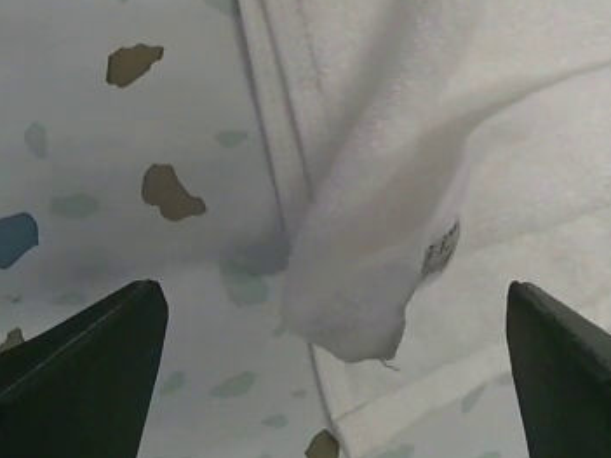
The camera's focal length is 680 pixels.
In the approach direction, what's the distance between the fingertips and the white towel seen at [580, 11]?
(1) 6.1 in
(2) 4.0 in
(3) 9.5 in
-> 2
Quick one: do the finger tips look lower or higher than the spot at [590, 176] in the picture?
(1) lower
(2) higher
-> 1
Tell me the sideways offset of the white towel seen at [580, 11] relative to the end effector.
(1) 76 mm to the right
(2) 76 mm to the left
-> 1
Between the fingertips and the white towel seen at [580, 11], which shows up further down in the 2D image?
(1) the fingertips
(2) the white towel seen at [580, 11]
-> 1
